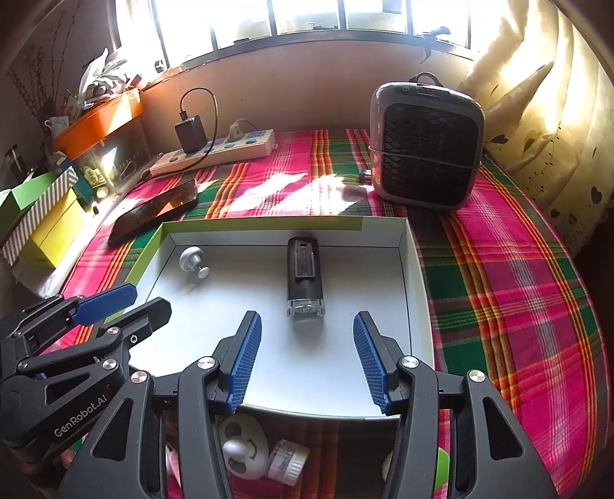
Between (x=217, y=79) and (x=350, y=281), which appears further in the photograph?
(x=217, y=79)

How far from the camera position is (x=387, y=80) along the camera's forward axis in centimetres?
35.5

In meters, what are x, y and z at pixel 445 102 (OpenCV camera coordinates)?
(0.124, -0.137, 0.148)

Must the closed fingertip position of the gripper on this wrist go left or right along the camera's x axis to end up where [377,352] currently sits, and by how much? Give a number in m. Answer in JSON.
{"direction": "right", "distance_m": 0.027}

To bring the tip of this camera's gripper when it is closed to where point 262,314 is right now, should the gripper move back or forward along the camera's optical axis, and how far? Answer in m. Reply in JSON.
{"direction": "forward", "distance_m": 0.047}

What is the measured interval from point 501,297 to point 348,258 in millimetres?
150

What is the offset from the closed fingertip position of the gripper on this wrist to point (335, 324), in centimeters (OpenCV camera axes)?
(2.1, 1.2, 3.6)

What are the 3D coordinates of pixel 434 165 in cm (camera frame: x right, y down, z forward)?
(12.4, -8.8, 19.0)

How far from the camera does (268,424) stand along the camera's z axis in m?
0.12

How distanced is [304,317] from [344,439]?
0.09 m

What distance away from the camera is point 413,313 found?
15.0 centimetres

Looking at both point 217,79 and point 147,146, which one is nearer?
point 217,79

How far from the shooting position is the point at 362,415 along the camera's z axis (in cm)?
12.0

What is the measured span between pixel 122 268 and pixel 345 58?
0.52m

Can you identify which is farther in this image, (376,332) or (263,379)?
(263,379)

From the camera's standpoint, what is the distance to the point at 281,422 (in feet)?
0.41

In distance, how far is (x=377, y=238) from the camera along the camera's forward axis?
0.20m

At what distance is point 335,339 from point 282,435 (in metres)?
0.08

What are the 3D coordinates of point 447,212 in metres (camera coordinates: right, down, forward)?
(0.161, -0.051, 0.229)

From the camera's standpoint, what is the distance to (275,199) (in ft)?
0.90

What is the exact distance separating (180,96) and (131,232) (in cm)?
38.6

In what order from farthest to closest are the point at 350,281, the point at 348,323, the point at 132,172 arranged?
the point at 132,172 > the point at 350,281 > the point at 348,323

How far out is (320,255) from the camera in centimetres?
20.7

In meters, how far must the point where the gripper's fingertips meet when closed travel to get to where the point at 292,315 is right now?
0.04

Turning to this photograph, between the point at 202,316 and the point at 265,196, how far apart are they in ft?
0.53

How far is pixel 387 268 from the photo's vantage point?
190mm

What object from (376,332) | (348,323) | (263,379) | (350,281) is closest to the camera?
(376,332)
